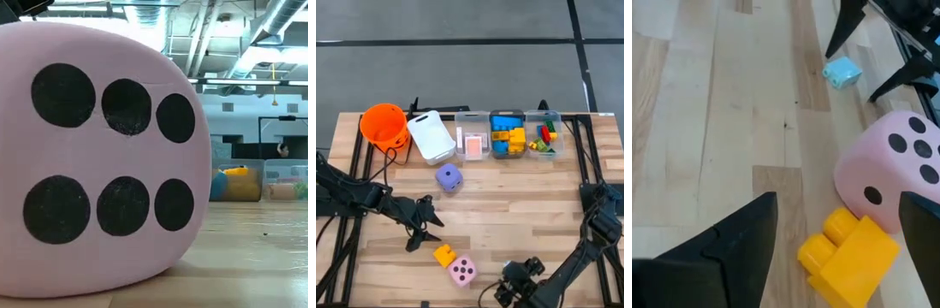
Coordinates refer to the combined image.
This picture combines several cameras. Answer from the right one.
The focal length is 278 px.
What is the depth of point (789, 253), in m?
0.222
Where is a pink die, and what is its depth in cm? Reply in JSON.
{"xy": [900, 168], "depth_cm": 20.0}
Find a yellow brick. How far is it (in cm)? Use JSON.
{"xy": [848, 255], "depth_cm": 20.4}
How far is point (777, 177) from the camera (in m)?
0.253
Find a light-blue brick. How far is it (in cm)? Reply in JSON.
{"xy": [841, 73], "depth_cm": 33.7}
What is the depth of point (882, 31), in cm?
45.1
